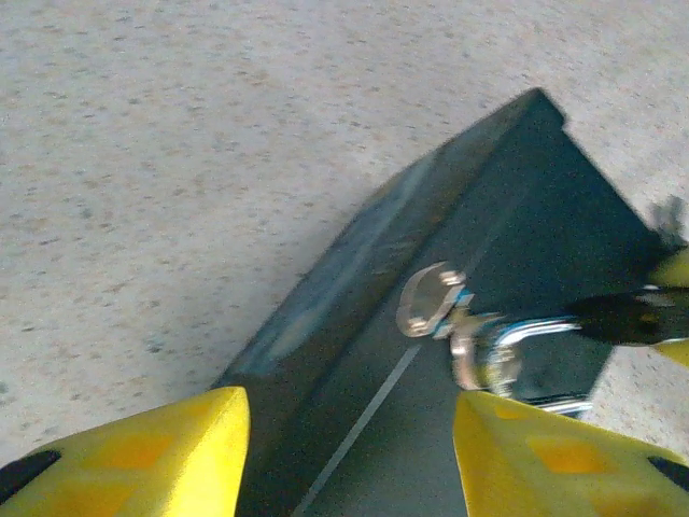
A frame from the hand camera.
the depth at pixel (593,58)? 0.331 m.
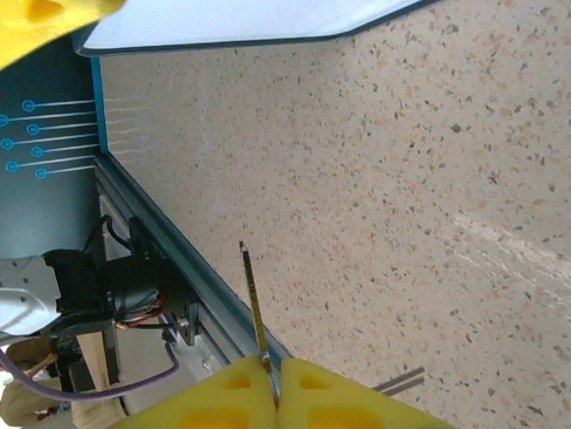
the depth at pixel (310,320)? 0.295 m.
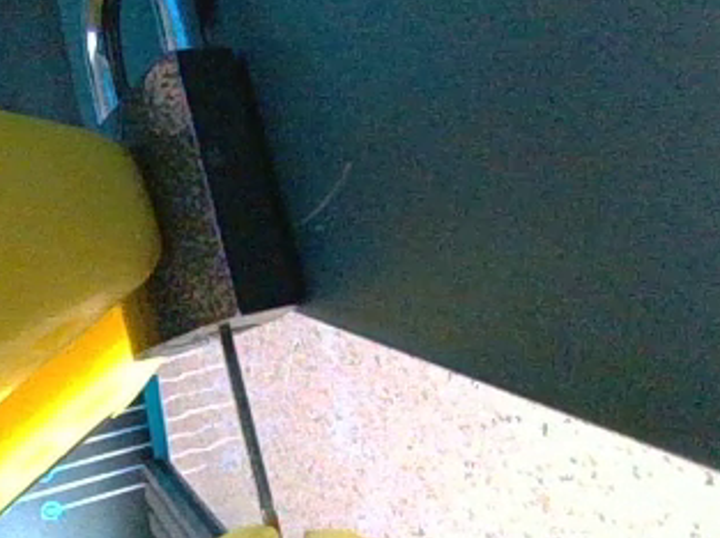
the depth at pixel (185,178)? 0.095 m.
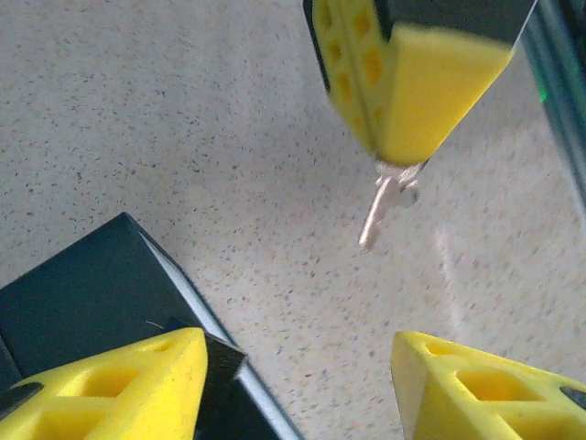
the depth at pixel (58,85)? 0.322 m.
